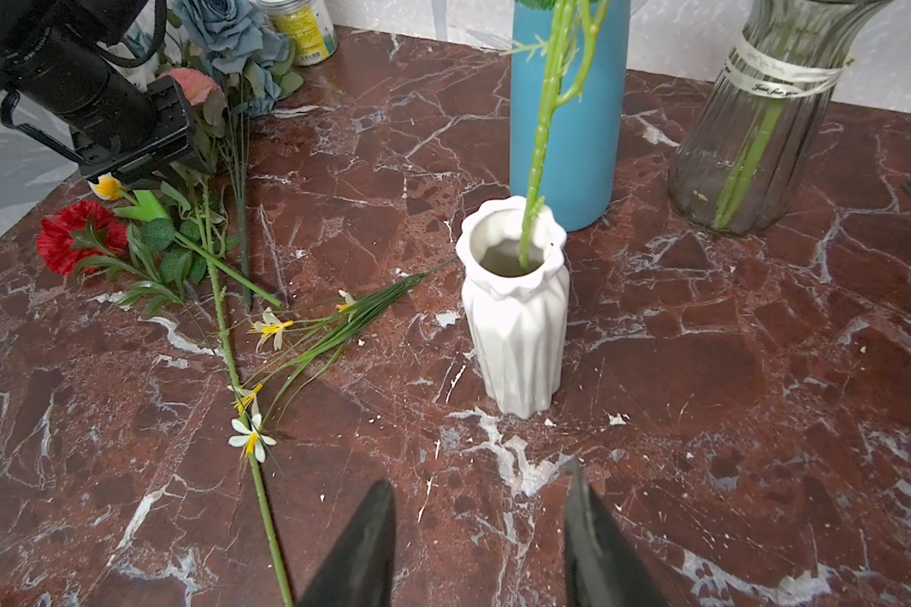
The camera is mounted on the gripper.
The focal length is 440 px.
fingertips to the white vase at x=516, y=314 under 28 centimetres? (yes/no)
Yes.
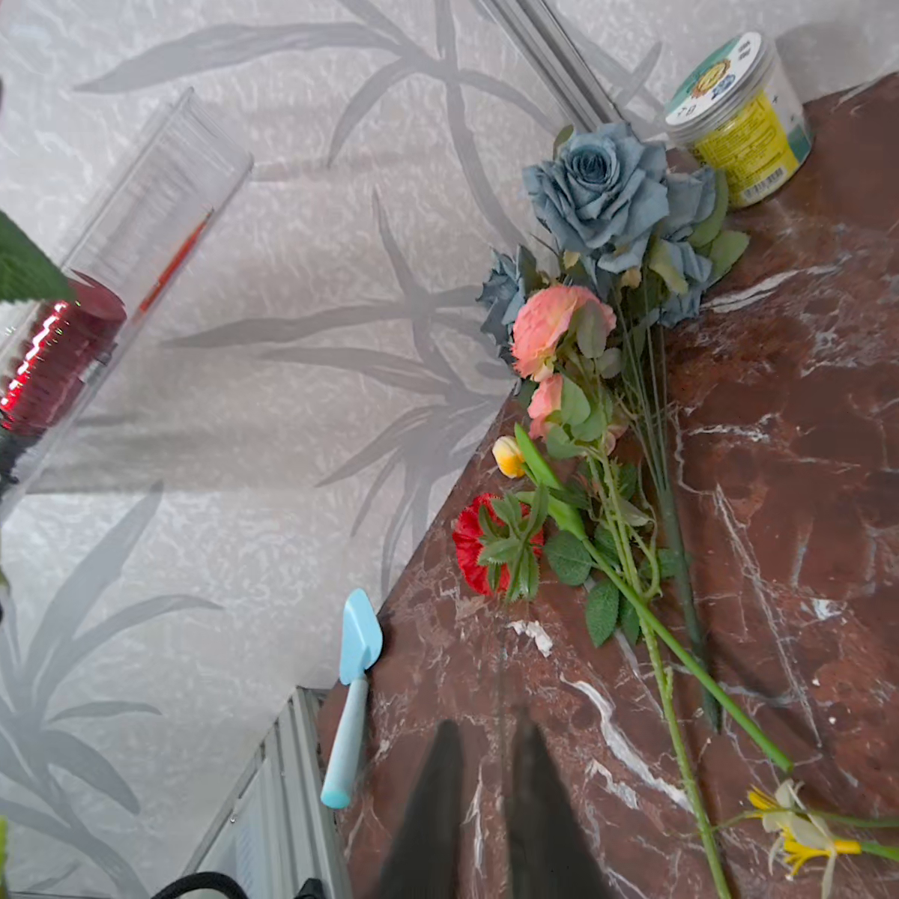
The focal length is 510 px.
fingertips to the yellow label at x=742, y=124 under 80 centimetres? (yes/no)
Yes.
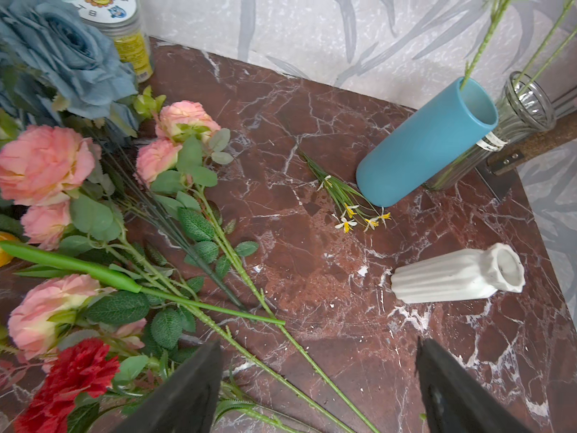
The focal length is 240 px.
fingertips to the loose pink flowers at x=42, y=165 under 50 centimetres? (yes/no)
Yes.
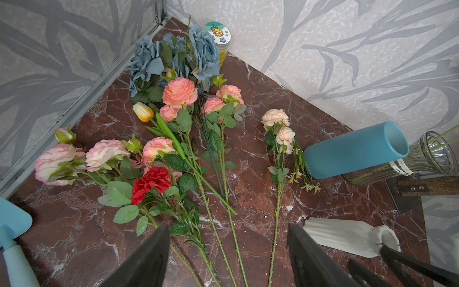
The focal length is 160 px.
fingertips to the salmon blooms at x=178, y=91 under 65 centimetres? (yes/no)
Yes.
